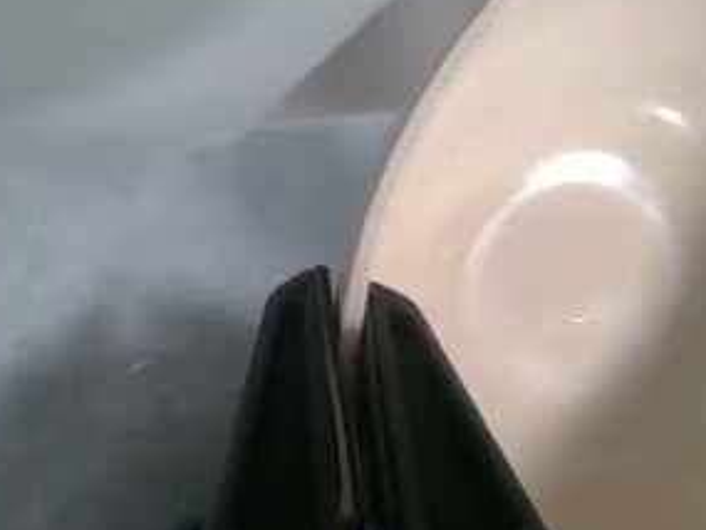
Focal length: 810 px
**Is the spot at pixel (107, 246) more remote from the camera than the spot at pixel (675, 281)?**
Yes

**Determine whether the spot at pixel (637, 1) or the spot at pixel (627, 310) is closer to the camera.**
The spot at pixel (637, 1)

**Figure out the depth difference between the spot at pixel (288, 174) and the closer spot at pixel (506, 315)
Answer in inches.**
20.8 in

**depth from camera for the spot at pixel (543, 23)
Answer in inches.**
6.0 in

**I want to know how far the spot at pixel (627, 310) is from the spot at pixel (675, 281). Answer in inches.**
0.5 in

